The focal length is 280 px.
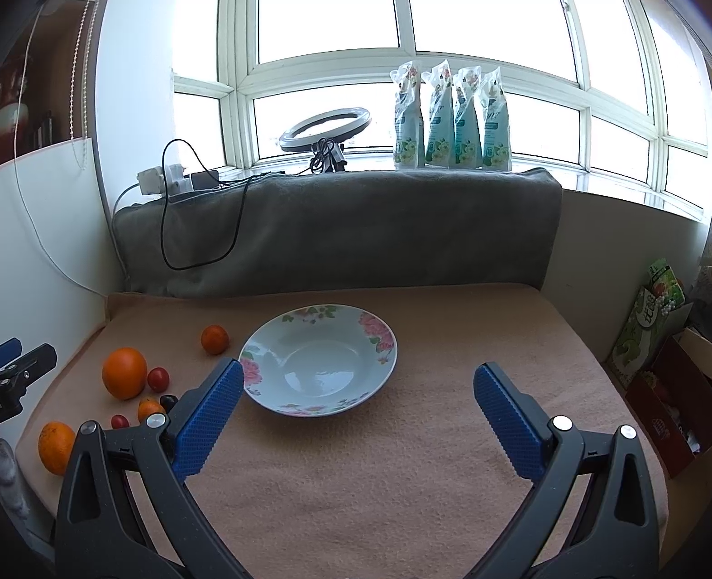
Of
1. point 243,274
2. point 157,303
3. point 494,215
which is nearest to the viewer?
point 494,215

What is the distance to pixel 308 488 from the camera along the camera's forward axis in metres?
0.185

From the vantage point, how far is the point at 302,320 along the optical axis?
1.197 feet

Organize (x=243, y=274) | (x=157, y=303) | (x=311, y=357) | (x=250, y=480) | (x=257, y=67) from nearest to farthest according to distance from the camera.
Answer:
1. (x=250, y=480)
2. (x=311, y=357)
3. (x=243, y=274)
4. (x=157, y=303)
5. (x=257, y=67)

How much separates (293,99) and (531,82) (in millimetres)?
1046

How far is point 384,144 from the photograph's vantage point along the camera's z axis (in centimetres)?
103.6

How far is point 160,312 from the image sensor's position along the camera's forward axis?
1.427 ft

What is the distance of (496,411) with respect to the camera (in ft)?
0.273

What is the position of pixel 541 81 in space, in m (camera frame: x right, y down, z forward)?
(0.822, -0.911, 0.763)

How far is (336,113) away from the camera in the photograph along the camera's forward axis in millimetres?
693

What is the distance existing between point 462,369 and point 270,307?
0.292m

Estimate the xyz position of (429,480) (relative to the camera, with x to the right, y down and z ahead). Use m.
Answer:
(0.060, 0.156, 0.183)

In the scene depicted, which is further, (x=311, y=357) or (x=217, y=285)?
(x=217, y=285)

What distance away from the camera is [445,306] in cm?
39.3

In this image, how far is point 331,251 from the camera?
39.8cm

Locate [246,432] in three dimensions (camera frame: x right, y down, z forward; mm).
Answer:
(-108, 143, 236)

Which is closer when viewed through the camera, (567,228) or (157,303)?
(567,228)

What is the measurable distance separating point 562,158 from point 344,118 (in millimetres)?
1082

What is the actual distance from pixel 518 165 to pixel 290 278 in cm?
107.6

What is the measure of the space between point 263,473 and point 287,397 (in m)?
0.087

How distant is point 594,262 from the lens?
0.392 meters

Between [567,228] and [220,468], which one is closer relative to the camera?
[220,468]

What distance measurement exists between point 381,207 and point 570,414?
34.7 cm
